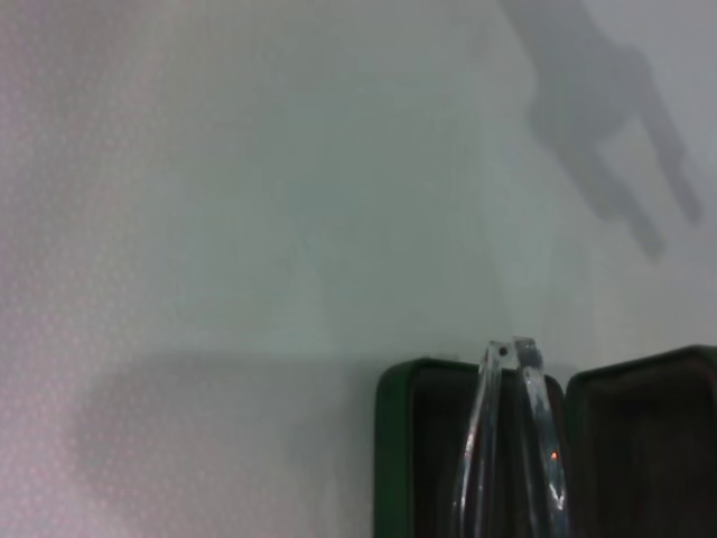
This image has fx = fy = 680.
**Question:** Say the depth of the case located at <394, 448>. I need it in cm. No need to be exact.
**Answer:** It's about 19 centimeters away.

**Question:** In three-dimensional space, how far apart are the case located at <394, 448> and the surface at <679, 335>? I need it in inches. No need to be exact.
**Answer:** My estimate is 7 inches.

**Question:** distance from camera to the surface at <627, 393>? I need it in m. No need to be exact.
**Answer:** Close to 0.19 meters.

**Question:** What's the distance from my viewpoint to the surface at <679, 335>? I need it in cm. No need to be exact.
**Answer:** 30 centimeters, roughly.

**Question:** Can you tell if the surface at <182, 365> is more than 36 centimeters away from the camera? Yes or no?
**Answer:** No.

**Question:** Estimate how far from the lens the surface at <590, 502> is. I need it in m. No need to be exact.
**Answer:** 0.20 meters or so.

